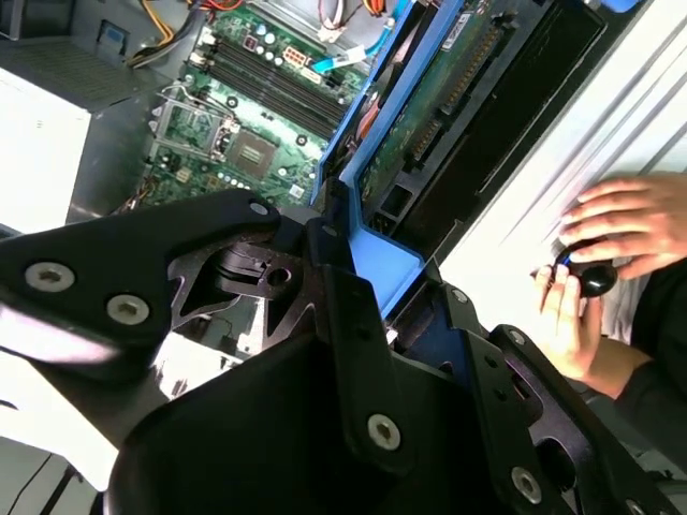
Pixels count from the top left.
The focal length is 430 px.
> Tell me the distance from the camera to the processor chip located at (251, 155).
42.9 centimeters
> Looking at the processor chip located at (251, 155), how wide is it?
4.1 centimeters
